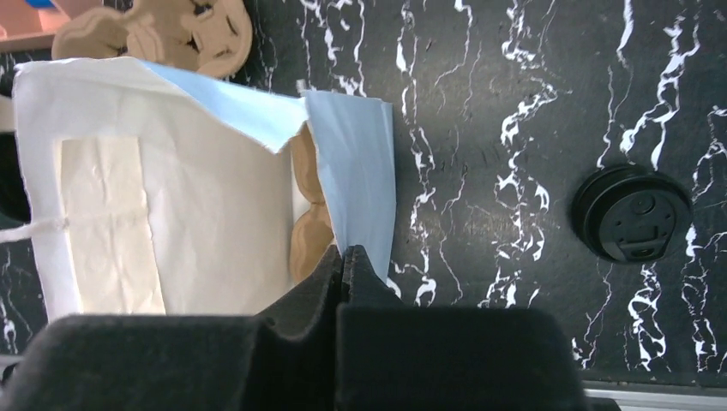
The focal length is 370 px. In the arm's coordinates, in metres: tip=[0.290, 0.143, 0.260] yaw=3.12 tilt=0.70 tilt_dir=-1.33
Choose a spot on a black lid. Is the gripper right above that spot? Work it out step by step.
Black lid: at (632, 205)
Going straight down, the gripper lands at: (403, 178)
Error right in the image ~ 0.201 m
Error up in the image ~ -0.013 m
Image right, in the arm's axes = (cos(yaw), sin(yaw)) = (cos(3.12), sin(3.12)) = (-1.000, 0.022)
Image up, in the arm's axes = (-sin(yaw), cos(yaw)) = (-0.022, -1.000)
Move = error right * image right + error up * image up = 0.201 * (-1.000, 0.022) + (-0.013) * (-0.022, -1.000) = (-0.201, 0.017) m
Target = tip + move = (0.290, 0.143) + (-0.201, 0.017) = (0.089, 0.160) m
Length of the move = sqrt((-0.201)**2 + 0.017**2) = 0.202 m
Lined up (within 0.02 m)? 0.202 >= 0.02, so no
